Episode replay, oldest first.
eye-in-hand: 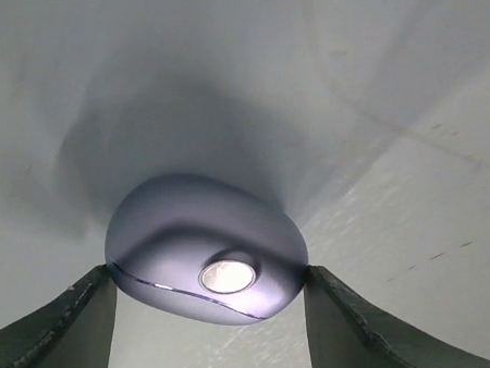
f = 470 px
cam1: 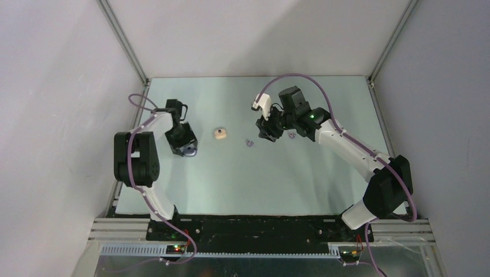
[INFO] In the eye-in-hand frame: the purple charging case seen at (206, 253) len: 6 cm
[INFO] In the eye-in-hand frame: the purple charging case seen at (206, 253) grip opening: 4 cm
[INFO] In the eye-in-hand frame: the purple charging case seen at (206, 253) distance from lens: 13 cm
